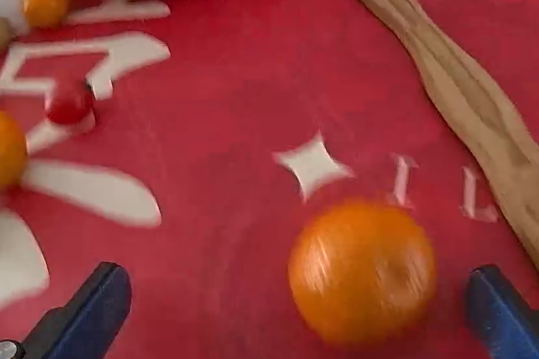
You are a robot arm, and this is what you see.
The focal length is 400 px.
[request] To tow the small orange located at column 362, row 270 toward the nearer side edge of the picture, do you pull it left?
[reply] no
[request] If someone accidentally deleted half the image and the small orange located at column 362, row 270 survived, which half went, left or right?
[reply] left
